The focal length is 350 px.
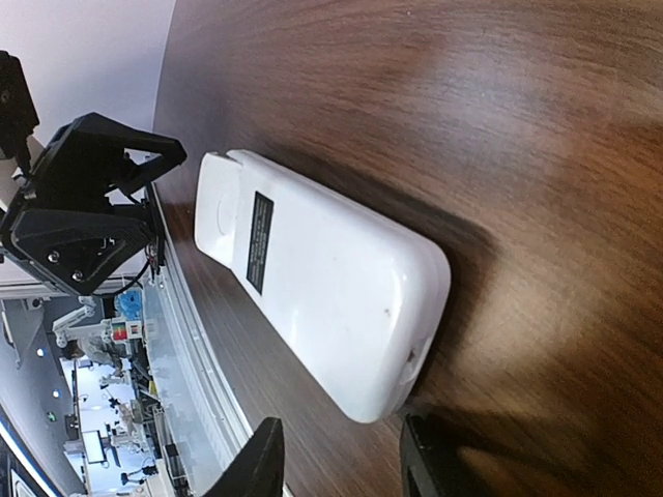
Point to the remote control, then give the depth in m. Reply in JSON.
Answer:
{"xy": [312, 281], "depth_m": 0.098}

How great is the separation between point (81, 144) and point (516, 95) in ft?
0.766

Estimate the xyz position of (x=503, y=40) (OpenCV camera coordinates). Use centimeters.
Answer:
(3.8, -4.7, 6.5)

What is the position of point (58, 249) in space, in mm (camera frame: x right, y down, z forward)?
(-156, 2, 155)

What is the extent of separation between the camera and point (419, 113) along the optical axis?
0.087m

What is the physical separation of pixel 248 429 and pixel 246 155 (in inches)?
6.99

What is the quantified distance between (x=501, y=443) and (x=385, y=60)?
0.110 m

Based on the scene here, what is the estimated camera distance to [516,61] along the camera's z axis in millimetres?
63

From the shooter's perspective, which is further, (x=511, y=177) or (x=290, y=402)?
(x=290, y=402)

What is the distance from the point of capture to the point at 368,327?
80 mm

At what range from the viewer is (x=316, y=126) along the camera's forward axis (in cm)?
12.6

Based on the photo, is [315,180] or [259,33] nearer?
[315,180]

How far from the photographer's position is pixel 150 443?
2462 mm

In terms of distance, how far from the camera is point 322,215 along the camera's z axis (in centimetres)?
9.4

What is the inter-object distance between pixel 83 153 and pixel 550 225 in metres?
0.246

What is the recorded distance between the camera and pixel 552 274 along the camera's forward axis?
0.203ft

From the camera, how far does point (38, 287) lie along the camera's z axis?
583 mm
